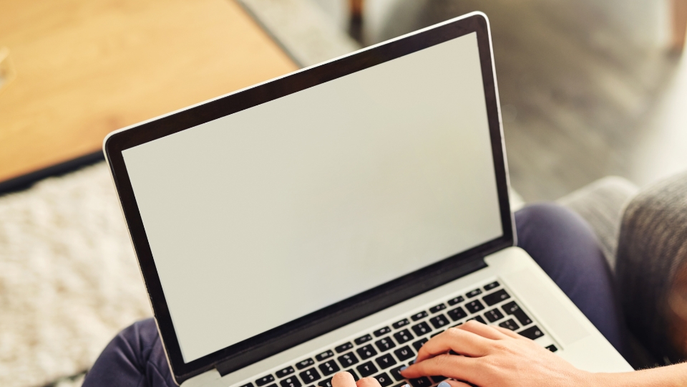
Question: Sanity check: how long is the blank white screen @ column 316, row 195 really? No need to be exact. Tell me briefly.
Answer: The physical length of the blank white screen @ column 316, row 195 comes to roughly 13in.

